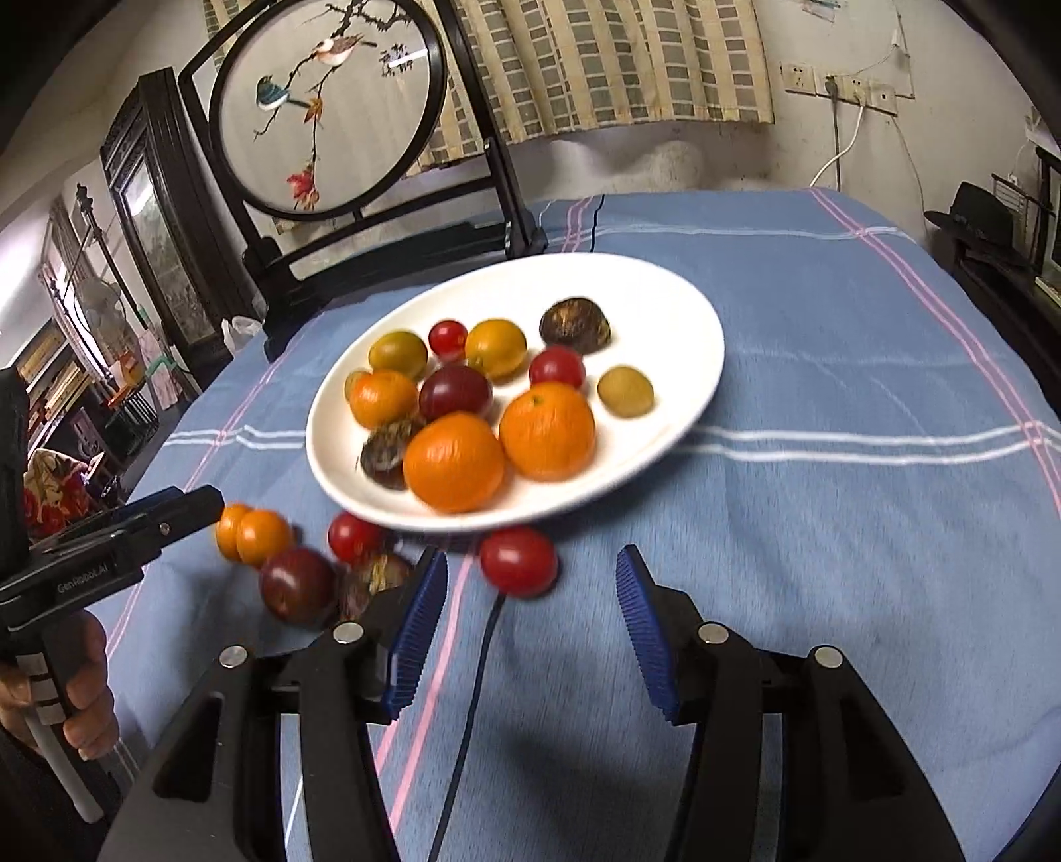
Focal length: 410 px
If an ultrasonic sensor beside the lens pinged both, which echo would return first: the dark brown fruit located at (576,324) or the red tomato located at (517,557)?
the red tomato

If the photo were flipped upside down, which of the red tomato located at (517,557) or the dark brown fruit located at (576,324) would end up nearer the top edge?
the red tomato

